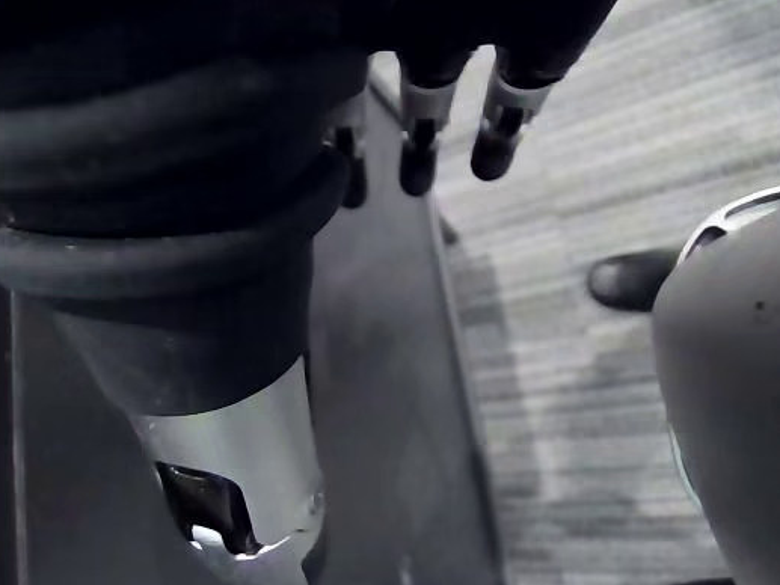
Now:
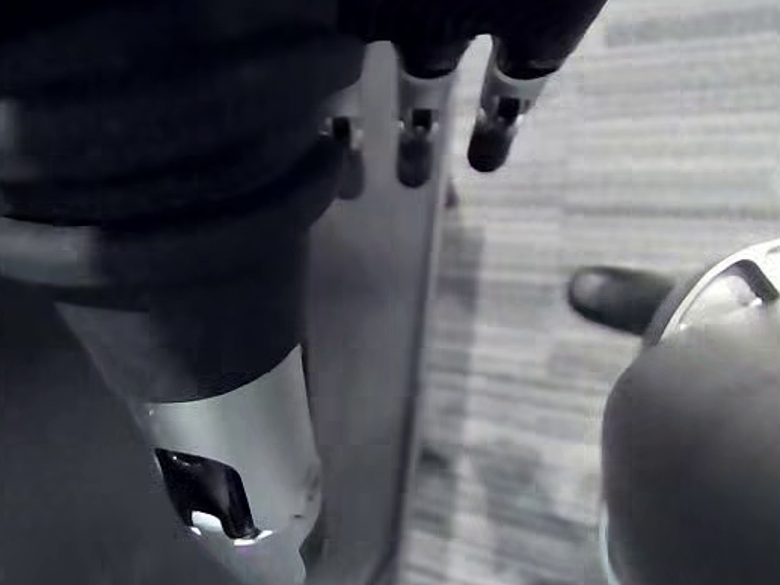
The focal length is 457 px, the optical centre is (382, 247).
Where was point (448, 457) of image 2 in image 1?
[530, 486]
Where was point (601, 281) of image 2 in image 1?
[616, 269]
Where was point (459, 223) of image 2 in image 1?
[464, 257]
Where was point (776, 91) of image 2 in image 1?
[712, 57]
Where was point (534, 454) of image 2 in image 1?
[610, 458]
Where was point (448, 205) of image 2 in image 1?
[448, 243]
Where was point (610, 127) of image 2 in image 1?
[575, 131]
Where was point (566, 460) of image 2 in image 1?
[643, 455]
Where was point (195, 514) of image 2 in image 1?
on the gripper
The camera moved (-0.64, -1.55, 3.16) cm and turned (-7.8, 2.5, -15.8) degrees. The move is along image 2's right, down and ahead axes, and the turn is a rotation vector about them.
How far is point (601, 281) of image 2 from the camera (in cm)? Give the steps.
Same point in image 1: (616, 269)
Lens distortion: small
With the camera's turn undone = (616, 269) rotated by (7.8, -2.5, 15.8) degrees = (584, 266)
Disparity in x = 584 - 601 = -17 px
Pixels from centre = 584 - 382 = 202 px
Depth = (focal length × move right - pixels from centre × move ahead) / disparity = (457 × (-0.64) - 202 × 3.16) / (-17) = (-292.48 - 638.32) / (-17) = -930.8 / (-17) = 54.8 cm
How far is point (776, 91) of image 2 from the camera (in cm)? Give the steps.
Same point in image 1: (712, 57)
Lens distortion: small
With the camera's turn undone = (712, 57) rotated by (7.8, -2.5, 15.8) degrees = (747, 88)
Disparity in x = 747 - 776 = -29 px
Pixels from centre = 747 - 382 = 365 px
Depth = (focal length × move right - pixels from centre × move ahead) / disparity = (457 × (-0.64) - 365 × 3.16) / (-29) = (-292.48 - 1153.4) / (-29) = -1445.88 / (-29) = 49.9 cm
